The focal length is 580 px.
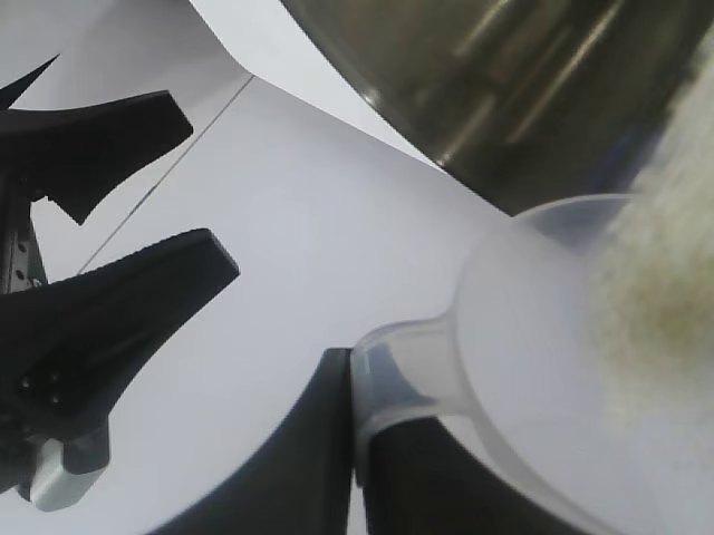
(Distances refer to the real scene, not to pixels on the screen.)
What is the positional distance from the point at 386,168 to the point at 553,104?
439 millimetres

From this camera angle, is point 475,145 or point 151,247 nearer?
point 151,247

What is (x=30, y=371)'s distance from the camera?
0.158 m

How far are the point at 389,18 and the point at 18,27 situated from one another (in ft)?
2.265

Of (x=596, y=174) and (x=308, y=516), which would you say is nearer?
(x=308, y=516)

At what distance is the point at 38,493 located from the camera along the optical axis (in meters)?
0.224

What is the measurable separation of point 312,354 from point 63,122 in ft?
1.206

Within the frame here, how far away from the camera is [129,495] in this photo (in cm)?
55.4

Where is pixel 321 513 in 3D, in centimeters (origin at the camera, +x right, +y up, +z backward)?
(-0.5, -2.9, -6.5)

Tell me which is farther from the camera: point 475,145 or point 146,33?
point 146,33

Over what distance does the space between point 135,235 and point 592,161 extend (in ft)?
1.991

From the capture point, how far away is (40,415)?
0.167m

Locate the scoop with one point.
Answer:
(524, 323)

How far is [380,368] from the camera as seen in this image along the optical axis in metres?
0.108

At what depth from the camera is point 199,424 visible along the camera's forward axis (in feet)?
1.861

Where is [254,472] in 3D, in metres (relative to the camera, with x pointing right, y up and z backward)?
(-0.014, -0.029, -0.075)

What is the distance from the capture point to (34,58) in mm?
697

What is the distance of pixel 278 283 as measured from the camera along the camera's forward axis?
612 mm
